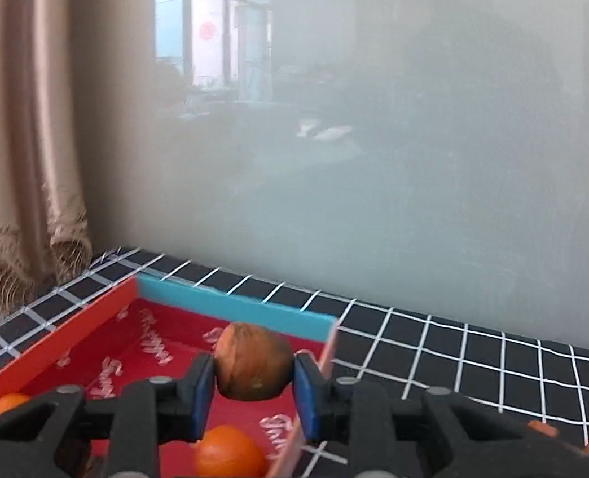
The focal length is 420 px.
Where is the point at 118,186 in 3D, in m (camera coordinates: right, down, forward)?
(-0.248, -0.077, 0.557)

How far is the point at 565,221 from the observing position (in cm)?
35.2

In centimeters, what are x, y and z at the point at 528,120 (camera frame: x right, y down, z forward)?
(22.2, -11.3, 34.0)

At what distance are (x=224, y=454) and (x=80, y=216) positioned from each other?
45.2cm

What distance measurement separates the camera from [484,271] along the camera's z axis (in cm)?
40.1

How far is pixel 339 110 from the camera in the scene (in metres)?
0.411

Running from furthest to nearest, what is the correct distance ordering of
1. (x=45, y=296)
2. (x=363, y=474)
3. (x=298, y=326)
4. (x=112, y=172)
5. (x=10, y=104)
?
1. (x=112, y=172)
2. (x=10, y=104)
3. (x=45, y=296)
4. (x=298, y=326)
5. (x=363, y=474)

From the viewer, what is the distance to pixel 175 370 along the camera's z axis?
0.993 ft

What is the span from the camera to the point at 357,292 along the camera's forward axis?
464 mm

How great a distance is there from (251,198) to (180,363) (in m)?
0.228

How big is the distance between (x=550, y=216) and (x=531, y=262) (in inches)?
2.01

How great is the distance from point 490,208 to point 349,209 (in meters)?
0.147

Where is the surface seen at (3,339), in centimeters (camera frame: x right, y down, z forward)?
(-26.5, 8.9, 30.9)

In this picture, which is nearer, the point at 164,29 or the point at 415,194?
the point at 415,194

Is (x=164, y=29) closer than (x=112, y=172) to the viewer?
Yes

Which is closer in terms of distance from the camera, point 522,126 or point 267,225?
point 522,126

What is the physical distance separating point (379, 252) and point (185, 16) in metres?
0.352

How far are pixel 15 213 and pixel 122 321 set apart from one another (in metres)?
0.317

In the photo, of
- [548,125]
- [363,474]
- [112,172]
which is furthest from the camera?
[112,172]

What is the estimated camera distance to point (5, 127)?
443mm

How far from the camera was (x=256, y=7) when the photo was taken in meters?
0.404

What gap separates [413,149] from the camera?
0.395 meters

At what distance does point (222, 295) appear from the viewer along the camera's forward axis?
31.0cm
